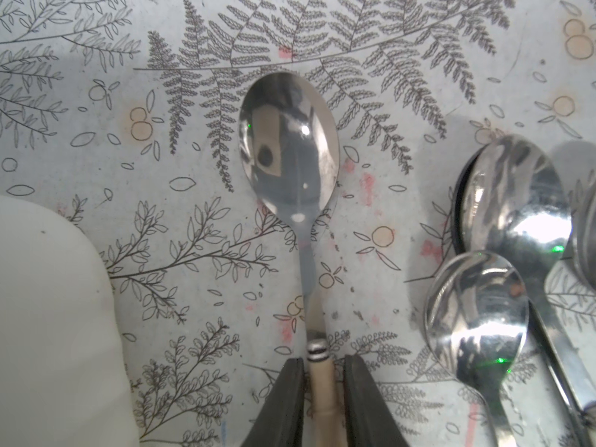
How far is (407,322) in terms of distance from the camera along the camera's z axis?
0.310 ft

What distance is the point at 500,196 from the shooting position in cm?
7.6

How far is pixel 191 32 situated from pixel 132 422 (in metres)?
0.142

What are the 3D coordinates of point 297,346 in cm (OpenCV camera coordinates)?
(0.0, 4.5, 9.9)

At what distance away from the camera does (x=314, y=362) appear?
0.094m

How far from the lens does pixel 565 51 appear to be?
92 mm

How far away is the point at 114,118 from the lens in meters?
0.111

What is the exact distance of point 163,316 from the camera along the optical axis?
10.5cm

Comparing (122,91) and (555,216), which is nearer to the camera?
(555,216)

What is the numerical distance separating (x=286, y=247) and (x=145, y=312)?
6.1 centimetres

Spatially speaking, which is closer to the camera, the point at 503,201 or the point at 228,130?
the point at 503,201

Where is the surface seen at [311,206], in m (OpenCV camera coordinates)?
(0.006, -0.006, 0.093)

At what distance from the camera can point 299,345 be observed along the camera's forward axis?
9.9 cm

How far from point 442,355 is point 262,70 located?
12.0cm

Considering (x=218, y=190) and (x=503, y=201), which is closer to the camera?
(x=503, y=201)

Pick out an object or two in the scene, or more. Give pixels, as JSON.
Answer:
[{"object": "spoon", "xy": [289, 147]}]

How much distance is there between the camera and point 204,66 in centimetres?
10.8

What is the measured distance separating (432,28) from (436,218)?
7.3 cm
